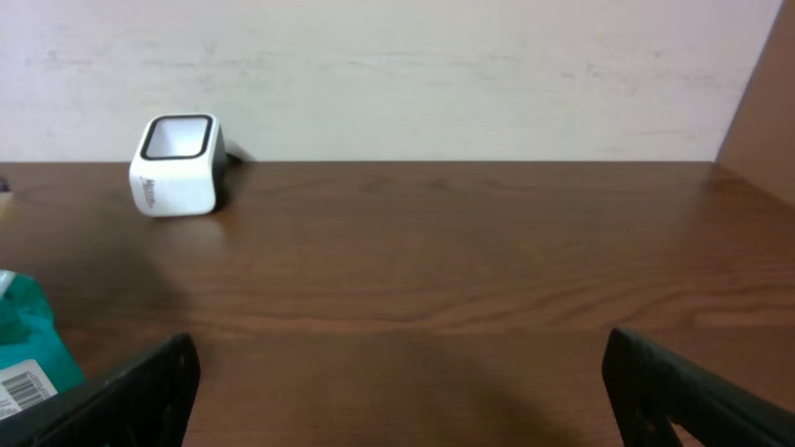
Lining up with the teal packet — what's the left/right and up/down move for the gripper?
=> left 0.164m / down 0.069m
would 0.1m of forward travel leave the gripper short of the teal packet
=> no
